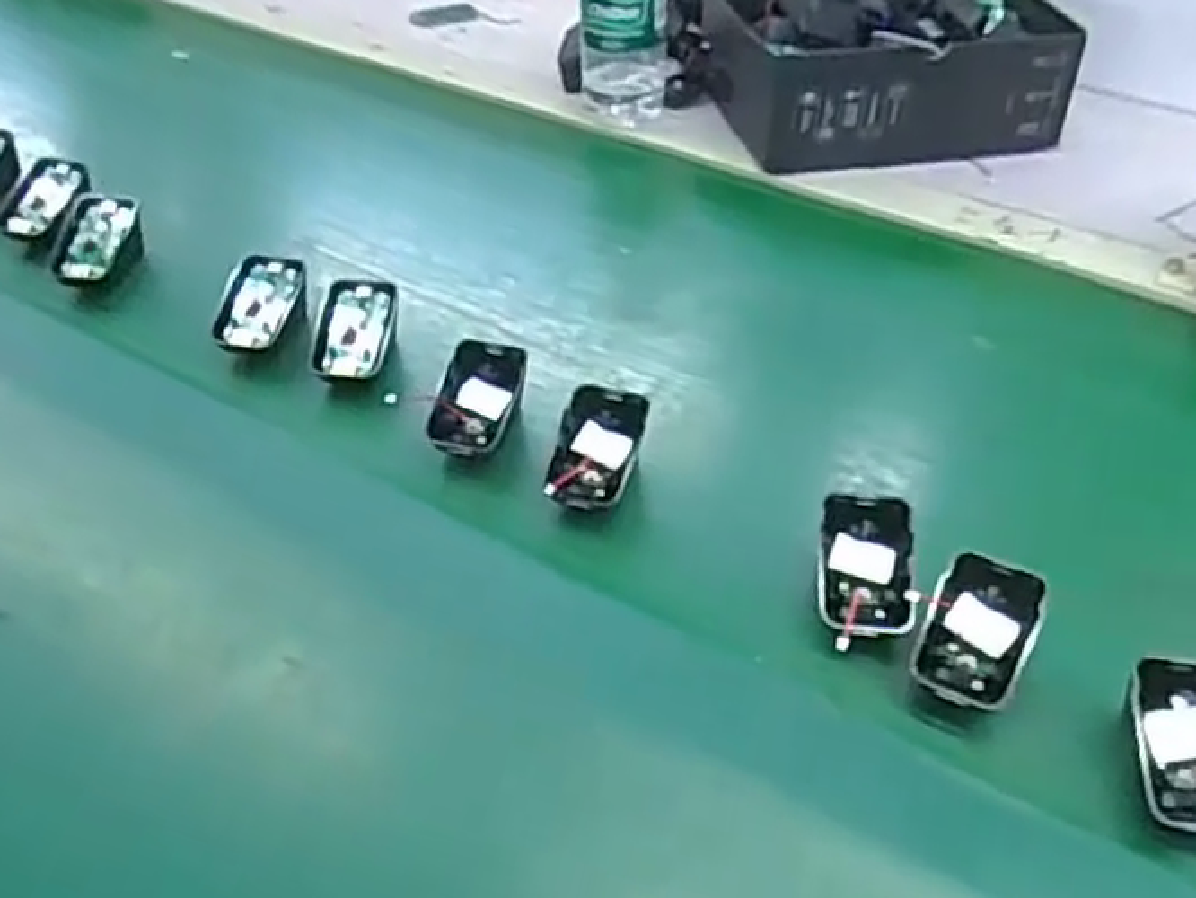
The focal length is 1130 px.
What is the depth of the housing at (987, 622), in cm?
50.3
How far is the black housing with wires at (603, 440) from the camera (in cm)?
59.7
